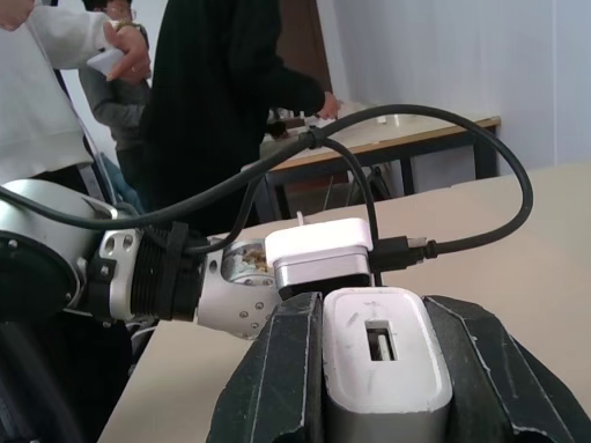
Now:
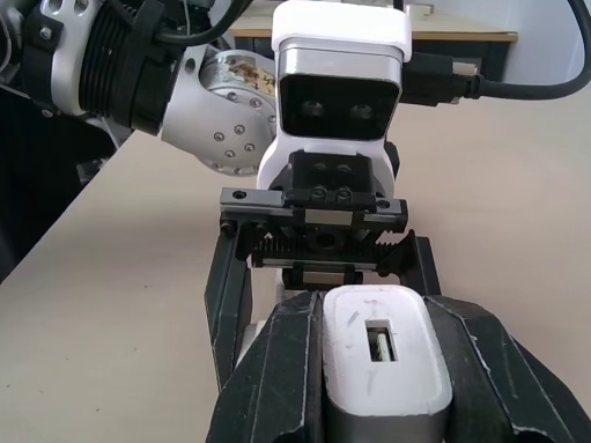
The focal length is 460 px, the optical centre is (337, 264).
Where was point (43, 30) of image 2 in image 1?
[102, 269]
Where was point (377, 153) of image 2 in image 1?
hidden
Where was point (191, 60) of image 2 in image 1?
[213, 261]
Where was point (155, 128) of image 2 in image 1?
[190, 317]
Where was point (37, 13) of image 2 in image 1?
[97, 257]
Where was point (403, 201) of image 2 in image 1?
hidden
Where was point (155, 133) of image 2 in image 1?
[191, 320]
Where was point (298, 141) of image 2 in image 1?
hidden
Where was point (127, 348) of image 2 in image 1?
out of view
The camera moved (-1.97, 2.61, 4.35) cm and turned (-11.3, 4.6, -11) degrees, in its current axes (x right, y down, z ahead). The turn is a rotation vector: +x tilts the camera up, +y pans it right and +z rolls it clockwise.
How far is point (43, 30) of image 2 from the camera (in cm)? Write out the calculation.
Match in image 1: (102, 269)
Lens distortion: small
Without the rotation = (102, 269) rotated by (11.3, -4.6, 11) degrees = (59, 123)
Parallax in y = 123 - 30 = 93 px
Pixels from centre = 123 - 264 = -141 px
Depth = (focal length * move down - pixels from centre * move ahead) / parallax = (460 * 2.61 - (-141) * 4.35) / 93 = (1200.6 - (-613.35)) / 93 = 1813.95 / 93 = 19.5 cm
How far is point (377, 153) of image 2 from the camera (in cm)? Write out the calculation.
Match in image 1: hidden, so can't triangulate
Depth by eye ~ 19.2 cm
